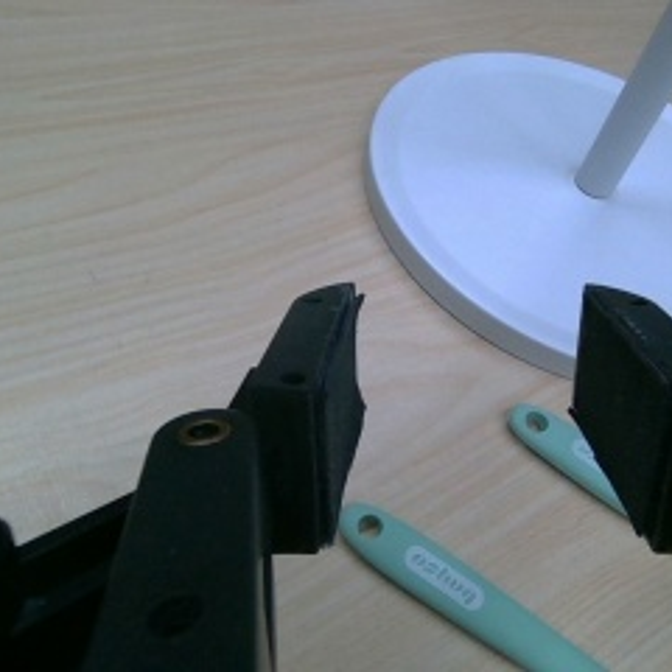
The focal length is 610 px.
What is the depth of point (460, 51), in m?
0.344
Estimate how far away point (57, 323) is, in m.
0.190
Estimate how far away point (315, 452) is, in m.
0.081
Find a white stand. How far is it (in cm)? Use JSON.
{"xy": [505, 236], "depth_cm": 24.7}
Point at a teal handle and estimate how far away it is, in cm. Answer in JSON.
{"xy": [410, 558], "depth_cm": 16.7}
